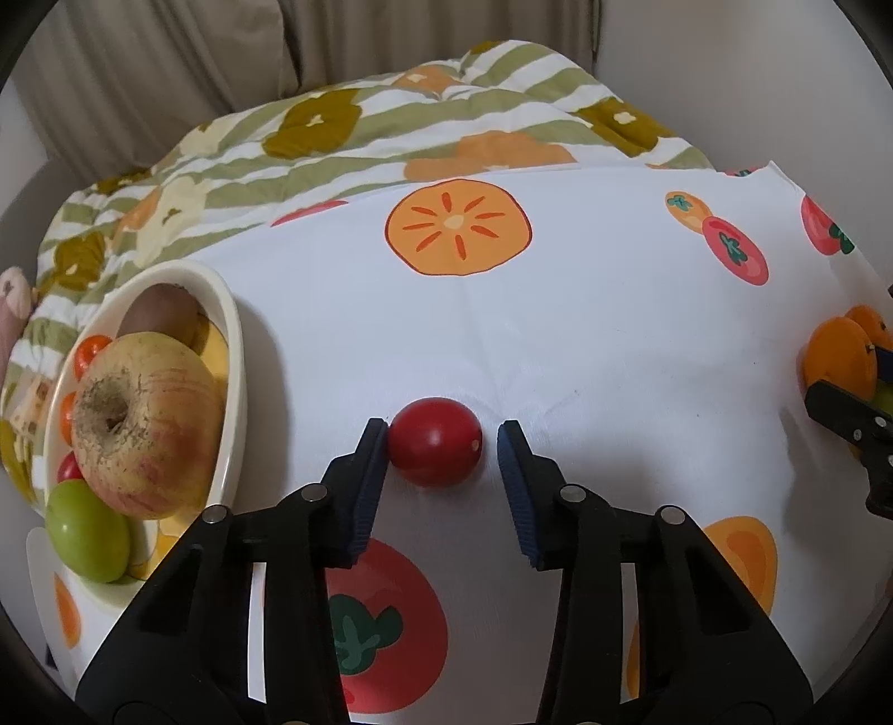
Which is closest to the camera between the white fruit-print cloth and the striped flowered quilt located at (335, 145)?

white fruit-print cloth

How far should the jaws open to grab the small red tomato in centimetres? Leave out the unit.

3

Straight-line distance, the cream bowl located at (235, 357) to the small red tomato located at (436, 443) in centimetres? Leave out the unit.

8

the depth at the small red tomato in centimetres? Leave out the unit.

10

Next, the distance between the white fruit-print cloth located at (586, 346) and the striped flowered quilt. I need it in centimetres. Leave out the unit.

67

